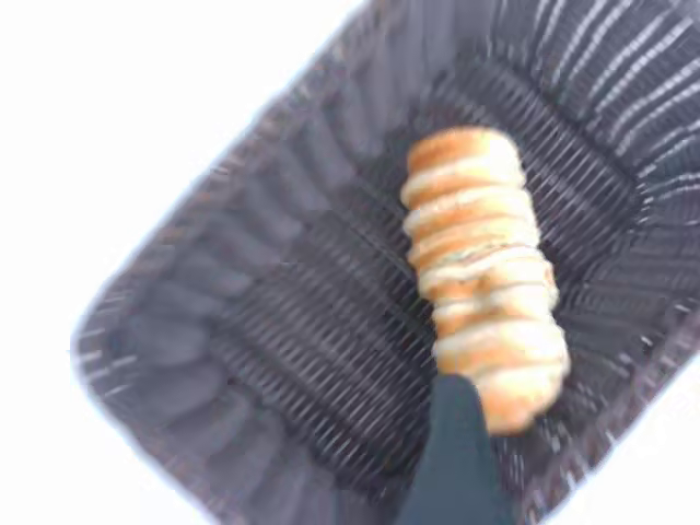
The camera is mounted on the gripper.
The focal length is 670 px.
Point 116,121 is 0.0 cm above the work surface.
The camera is 39.5 cm above the work surface.
